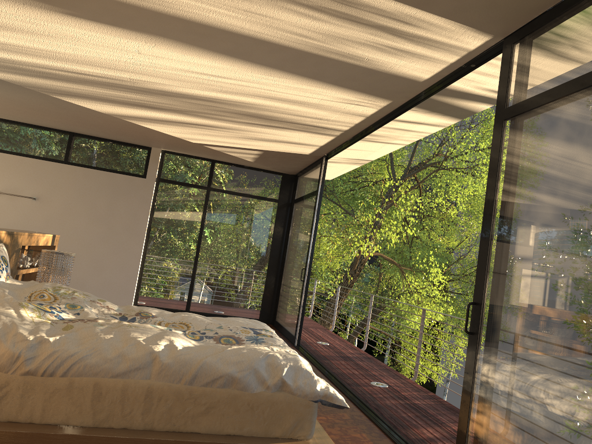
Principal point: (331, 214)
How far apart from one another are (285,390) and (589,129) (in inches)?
69.1

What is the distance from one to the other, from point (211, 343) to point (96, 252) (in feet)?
18.5

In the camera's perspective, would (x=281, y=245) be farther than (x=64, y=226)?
Yes

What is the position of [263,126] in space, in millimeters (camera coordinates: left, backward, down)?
(667, -5030, -867)

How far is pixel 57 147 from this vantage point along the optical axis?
25.0 ft

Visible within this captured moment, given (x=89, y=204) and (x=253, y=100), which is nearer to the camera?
(x=253, y=100)

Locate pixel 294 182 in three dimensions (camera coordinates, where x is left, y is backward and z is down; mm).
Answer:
(623, -8563, -526)

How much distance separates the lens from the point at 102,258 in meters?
7.61

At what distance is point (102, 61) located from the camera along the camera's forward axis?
10.6 ft

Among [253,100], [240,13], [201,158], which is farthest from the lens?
[201,158]

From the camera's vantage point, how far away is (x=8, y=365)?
206 cm

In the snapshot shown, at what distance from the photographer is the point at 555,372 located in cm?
207

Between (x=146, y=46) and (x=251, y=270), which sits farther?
(x=251, y=270)

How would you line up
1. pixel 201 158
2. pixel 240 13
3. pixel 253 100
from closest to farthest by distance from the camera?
pixel 240 13 → pixel 253 100 → pixel 201 158

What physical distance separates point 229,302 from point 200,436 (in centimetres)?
609

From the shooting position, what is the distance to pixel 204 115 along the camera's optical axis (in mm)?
4598

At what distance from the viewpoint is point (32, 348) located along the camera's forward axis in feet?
6.97

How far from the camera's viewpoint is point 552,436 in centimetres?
202

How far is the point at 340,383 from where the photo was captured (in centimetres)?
478

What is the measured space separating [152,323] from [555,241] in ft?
7.51

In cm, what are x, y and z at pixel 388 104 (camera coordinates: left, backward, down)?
(-47, -424, -91)

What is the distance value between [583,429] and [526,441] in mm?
340

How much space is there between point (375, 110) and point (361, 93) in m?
0.52
